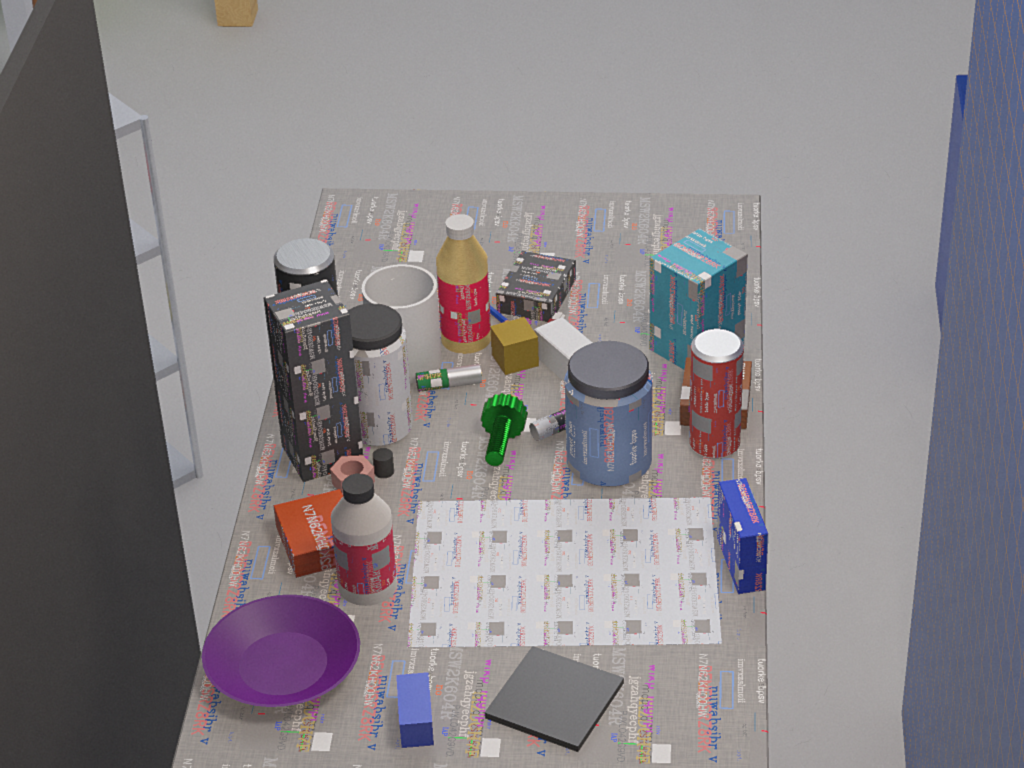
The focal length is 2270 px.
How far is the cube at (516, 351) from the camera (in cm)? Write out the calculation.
True span ≈ 5.6 cm
Edge pixels: (508, 321), (521, 370)
Span in the image = sqrt((521 - 508)^2 + (370 - 321)^2) = 51 px
Depth = focal length * true span / span in the image = 2270 * 5.6 / 51 = 249.3 cm
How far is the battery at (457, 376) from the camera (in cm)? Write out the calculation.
True span ≈ 7.1 cm
Edge pixels: (416, 382), (481, 373)
Span in the image = sqrt((481 - 416)^2 + (382 - 373)^2) = 66 px
Depth = focal length * true span / span in the image = 2270 * 7.1 / 66 = 244.2 cm
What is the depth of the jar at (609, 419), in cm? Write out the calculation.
True span ≈ 14.8 cm
Edge pixels: (609, 341), (609, 486)
Span in the image = 486 - 341 = 145 px
Depth = focal length * true span / span in the image = 2270 * 14.8 / 145 = 231.7 cm
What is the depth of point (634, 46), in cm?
482.3
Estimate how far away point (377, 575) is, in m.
2.178
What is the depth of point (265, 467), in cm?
236.8
